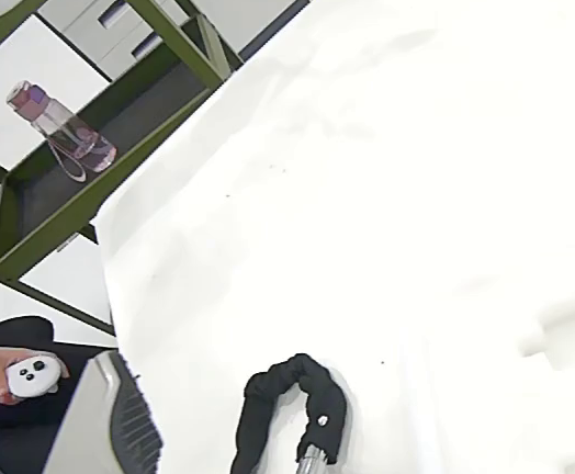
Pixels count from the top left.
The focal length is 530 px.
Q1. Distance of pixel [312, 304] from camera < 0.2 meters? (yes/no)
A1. No

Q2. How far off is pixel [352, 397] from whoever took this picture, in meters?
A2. Approx. 0.377 meters

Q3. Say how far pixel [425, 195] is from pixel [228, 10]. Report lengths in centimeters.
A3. Approx. 193.6 centimeters

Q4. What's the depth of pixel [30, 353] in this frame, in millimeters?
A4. Approx. 863 millimeters

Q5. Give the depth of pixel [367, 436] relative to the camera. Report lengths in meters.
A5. Approx. 0.354 meters

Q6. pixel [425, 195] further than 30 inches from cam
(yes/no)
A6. No

